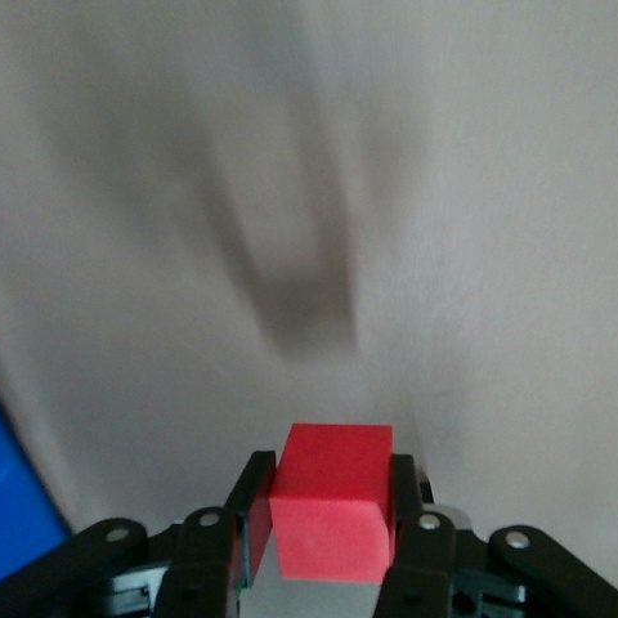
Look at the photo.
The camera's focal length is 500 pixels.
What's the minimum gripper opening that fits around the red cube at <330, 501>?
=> 33 millimeters.
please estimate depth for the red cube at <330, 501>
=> 133 millimeters.
